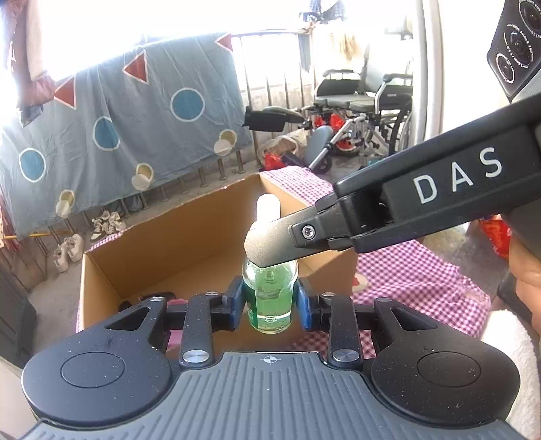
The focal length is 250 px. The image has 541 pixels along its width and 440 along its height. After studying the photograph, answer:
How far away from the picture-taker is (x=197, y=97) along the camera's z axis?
1.365 m

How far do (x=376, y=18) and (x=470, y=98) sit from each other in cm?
103.0

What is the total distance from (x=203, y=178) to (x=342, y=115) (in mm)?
1002

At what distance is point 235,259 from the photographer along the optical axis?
405mm

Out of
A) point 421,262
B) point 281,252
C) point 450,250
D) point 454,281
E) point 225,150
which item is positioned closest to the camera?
point 281,252

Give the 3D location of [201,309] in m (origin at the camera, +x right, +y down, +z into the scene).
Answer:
(-0.026, 0.033, 0.090)

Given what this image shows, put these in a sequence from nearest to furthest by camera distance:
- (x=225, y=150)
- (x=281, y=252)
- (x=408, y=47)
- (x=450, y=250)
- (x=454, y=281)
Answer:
1. (x=281, y=252)
2. (x=454, y=281)
3. (x=450, y=250)
4. (x=408, y=47)
5. (x=225, y=150)

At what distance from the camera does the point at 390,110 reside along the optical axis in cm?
112.5

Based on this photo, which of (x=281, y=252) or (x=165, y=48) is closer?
(x=281, y=252)

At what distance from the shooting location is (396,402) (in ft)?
0.136

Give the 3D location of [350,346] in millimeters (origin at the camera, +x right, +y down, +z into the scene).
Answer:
(23, 36, 65)

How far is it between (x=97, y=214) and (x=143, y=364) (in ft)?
5.691

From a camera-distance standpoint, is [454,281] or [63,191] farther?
[63,191]

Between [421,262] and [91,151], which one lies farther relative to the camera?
[91,151]

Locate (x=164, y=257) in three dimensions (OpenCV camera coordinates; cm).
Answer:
(-16.7, 5.4, 37.1)

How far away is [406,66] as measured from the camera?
1.132m

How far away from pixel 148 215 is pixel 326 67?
168.6cm

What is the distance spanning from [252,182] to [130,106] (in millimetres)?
1268

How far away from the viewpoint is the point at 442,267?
326 mm

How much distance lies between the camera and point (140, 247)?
34.4 centimetres

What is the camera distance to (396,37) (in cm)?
118.4

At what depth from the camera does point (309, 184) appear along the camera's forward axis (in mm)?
571

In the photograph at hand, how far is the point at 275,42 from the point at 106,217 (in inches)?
62.91
